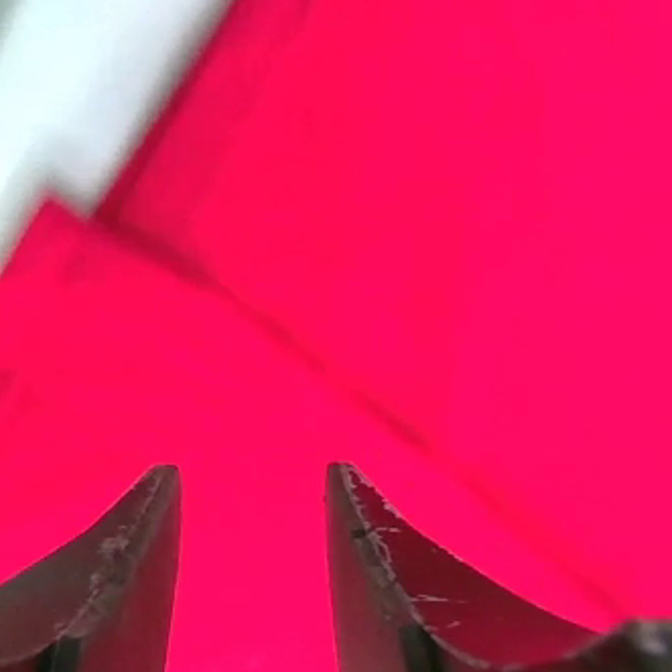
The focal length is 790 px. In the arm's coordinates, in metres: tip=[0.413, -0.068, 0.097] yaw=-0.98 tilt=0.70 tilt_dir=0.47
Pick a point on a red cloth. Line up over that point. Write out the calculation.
Red cloth: at (492, 220)
Spot straight below the gripper: (223, 391)
Offset right in the picture ≈ 0.080 m
Offset up in the picture ≈ 0.050 m
Picture right, in the arm's axes = (cos(yaw), sin(yaw)) = (cos(-0.98), sin(-0.98)) = (0.557, -0.830)
Picture up, in the arm's axes = (-sin(yaw), cos(yaw)) = (0.830, 0.557)
Move = offset right × picture right + offset up × picture up = 0.080 × (0.557, -0.830) + 0.050 × (0.830, 0.557) = (0.086, -0.039) m
Target = tip + move = (0.413, -0.068) + (0.086, -0.039) = (0.499, -0.107) m
Distance to move = √(0.086² + (-0.039)²) = 0.094 m
Already lined up (within 0.02 m)? 0.094 ≥ 0.02, so no
